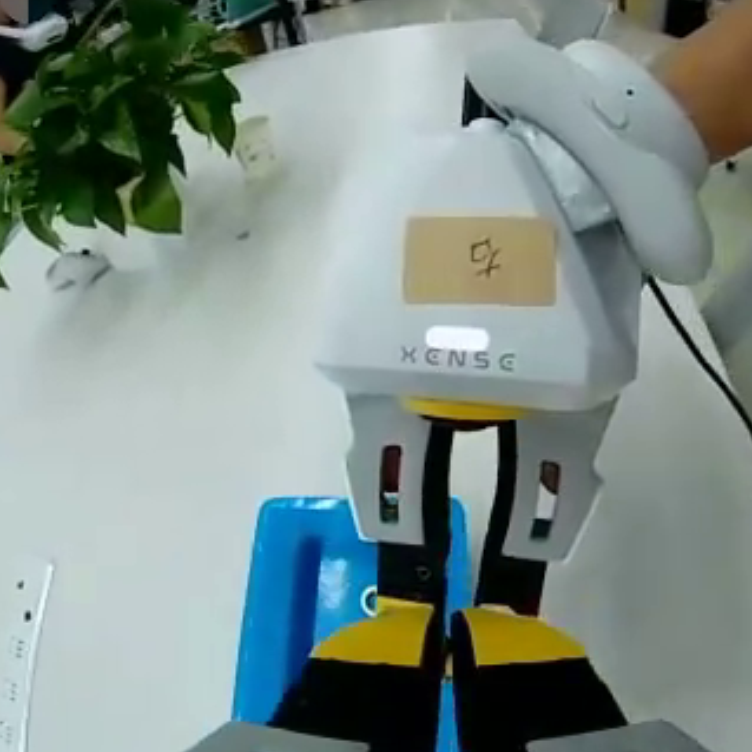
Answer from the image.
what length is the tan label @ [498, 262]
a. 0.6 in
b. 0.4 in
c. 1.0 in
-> c
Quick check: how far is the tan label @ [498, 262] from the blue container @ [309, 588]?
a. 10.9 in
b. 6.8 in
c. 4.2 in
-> a
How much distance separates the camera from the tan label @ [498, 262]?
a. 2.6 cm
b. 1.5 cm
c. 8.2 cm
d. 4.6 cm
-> c
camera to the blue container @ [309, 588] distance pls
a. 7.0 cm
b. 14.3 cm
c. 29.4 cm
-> c
